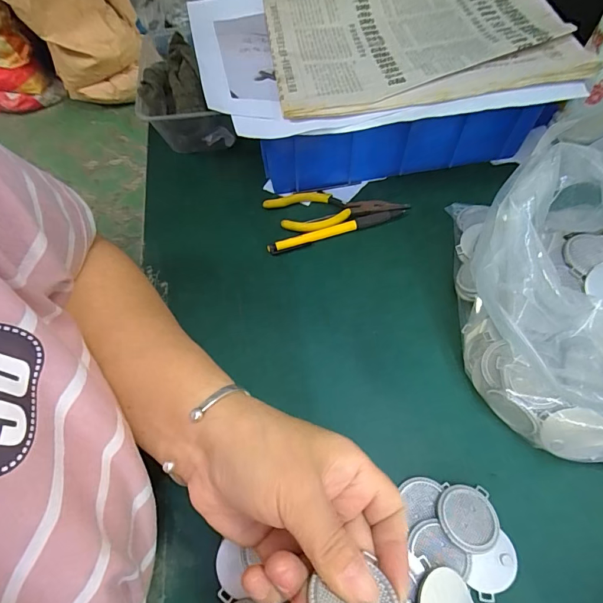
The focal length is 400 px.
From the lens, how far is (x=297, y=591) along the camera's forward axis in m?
0.17

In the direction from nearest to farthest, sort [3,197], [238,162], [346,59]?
1. [3,197]
2. [346,59]
3. [238,162]

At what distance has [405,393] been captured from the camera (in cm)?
31.9

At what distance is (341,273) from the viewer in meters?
0.37

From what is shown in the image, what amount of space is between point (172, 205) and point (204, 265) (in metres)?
0.09

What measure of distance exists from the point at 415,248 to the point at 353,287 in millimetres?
77

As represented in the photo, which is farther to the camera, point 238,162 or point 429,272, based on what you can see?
point 238,162

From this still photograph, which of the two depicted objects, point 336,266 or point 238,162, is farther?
point 238,162

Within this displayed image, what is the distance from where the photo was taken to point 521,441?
29.7 cm

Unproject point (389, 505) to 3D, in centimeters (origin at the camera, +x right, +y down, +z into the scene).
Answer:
(4.4, 10.2, 20.1)

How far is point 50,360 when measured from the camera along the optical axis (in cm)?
17.3

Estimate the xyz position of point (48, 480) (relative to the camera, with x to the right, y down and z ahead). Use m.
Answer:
(-0.101, 0.071, 0.160)

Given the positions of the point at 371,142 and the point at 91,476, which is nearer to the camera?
the point at 91,476

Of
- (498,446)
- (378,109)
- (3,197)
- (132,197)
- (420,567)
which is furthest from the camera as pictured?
(132,197)

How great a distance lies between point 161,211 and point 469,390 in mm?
344

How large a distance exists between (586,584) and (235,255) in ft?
1.18

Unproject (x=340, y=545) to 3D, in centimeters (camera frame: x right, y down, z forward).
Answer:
(1.7, 10.6, 17.5)

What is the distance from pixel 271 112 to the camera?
1.143ft

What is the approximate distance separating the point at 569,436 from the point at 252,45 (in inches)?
17.28

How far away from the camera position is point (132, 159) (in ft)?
5.35

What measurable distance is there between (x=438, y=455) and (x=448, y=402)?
0.04 meters

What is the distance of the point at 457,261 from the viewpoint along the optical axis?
36.8 cm

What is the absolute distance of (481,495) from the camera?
278 mm
